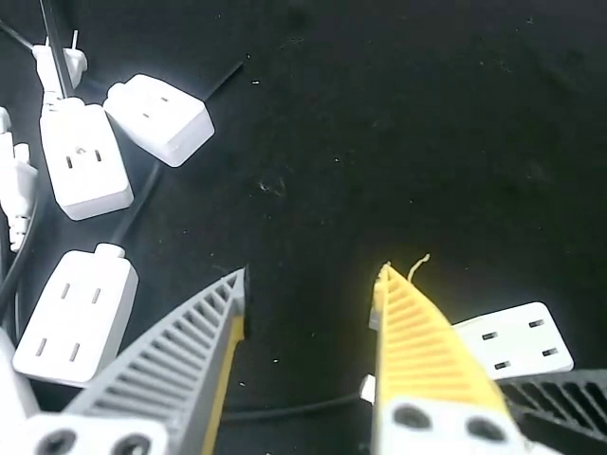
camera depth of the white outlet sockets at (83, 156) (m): 0.20
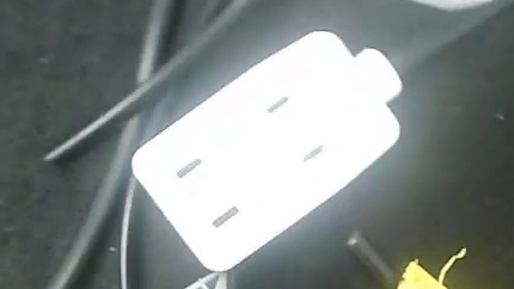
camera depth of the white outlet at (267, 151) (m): 0.11
